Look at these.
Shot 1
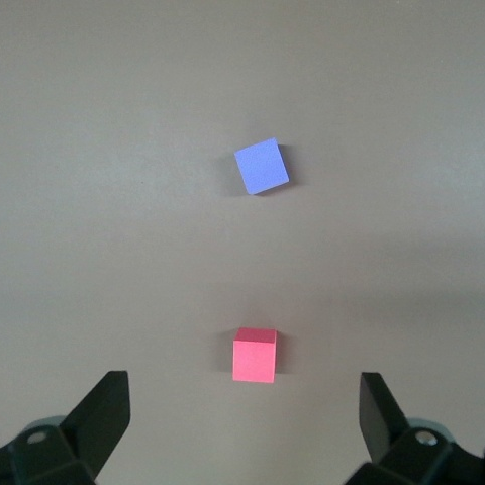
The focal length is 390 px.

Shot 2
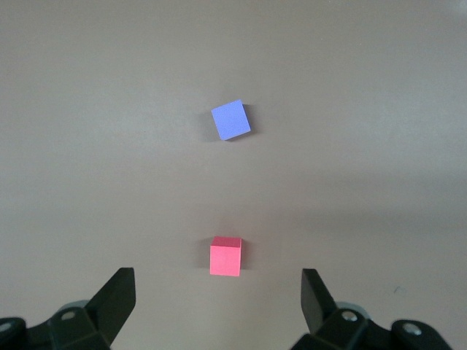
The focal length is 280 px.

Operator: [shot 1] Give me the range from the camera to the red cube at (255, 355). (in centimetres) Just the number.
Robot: 57.5
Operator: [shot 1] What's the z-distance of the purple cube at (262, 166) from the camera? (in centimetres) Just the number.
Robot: 54.0
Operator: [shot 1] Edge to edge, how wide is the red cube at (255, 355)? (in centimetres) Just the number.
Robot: 6.4
